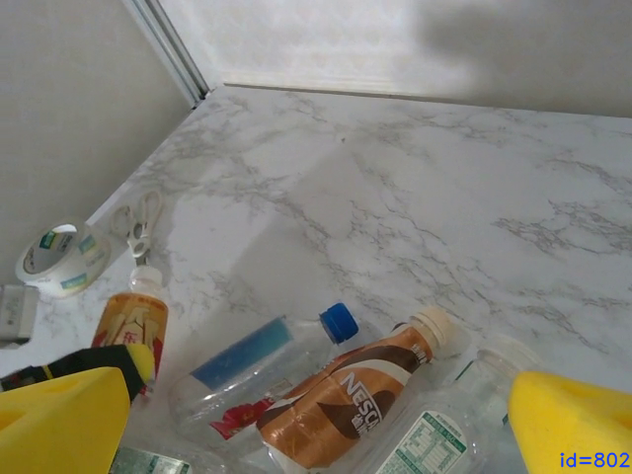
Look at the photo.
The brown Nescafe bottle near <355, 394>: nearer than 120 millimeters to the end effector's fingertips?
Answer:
no
